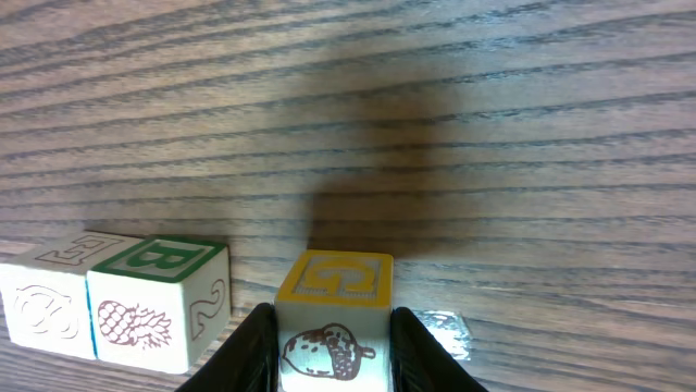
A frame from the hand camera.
Pixel [411, 127] has a depth from the camera of 10.5 cm.
From the viewpoint of this photo, pixel [690, 205] is 9.7 cm away.
Measured from the camera, pixel [450, 261] is 11.2 cm away.
The straight-line distance between pixel [203, 22] and pixel [690, 205] is 15.0 cm.
